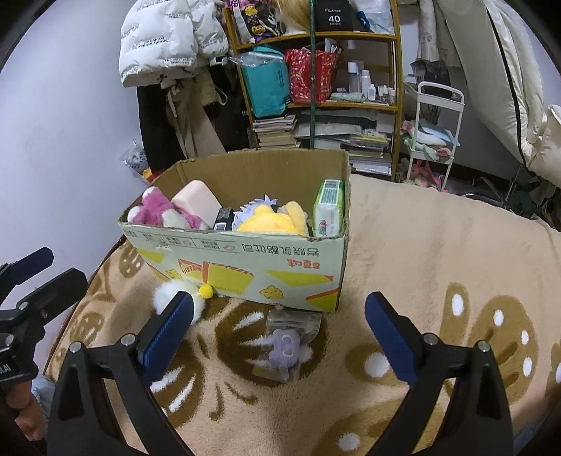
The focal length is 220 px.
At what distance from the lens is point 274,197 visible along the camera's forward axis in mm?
293

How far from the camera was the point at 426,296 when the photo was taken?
0.201 m

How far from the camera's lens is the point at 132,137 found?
0.867 metres

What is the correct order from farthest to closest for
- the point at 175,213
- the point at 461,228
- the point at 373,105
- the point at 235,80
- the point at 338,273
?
the point at 235,80 > the point at 373,105 > the point at 461,228 > the point at 175,213 > the point at 338,273

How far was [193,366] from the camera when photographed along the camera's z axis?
191mm

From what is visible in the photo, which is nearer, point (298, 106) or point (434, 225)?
point (434, 225)

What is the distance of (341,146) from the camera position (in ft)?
3.082

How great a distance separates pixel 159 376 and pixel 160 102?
1017 millimetres

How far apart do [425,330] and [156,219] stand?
1.034 ft

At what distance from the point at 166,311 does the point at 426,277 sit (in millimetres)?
267

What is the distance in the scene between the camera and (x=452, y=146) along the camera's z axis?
59.8 centimetres

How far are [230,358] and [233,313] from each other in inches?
2.10

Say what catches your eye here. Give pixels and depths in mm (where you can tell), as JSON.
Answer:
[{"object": "pom-pom", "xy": [171, 295]}, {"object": "yellow plush", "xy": [273, 221], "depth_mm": 199}, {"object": "pink plush", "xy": [157, 214], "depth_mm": 212}, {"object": "green carton", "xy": [328, 207], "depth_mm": 199}, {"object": "clear bag", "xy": [285, 346]}]

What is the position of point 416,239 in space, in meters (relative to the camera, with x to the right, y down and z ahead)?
(0.192, 0.009, 0.259)

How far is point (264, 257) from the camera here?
0.534ft

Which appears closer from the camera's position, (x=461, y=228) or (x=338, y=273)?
(x=338, y=273)

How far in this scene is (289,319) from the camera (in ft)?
0.699

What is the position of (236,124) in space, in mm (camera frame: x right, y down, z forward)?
(-223, -559, 1006)
